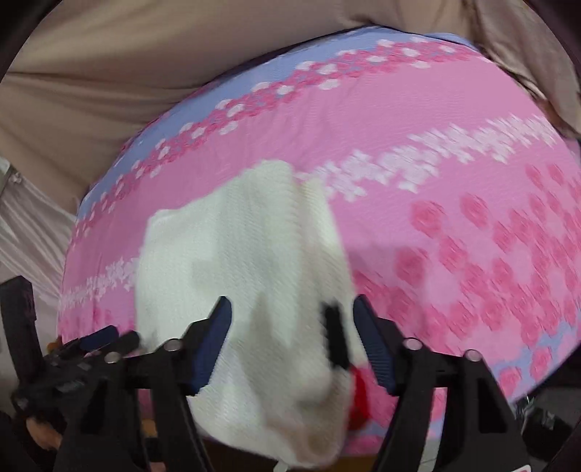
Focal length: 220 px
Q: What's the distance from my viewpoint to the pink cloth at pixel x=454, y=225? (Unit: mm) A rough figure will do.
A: 172 millimeters.
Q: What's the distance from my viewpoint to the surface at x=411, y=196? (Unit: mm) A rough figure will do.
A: 199 millimeters.
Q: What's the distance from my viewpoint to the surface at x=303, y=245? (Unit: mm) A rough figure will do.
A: 162 millimeters.
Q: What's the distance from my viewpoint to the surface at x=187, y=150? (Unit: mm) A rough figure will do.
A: 385 millimeters.
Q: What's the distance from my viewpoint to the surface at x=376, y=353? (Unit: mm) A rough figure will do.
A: 80 millimeters.
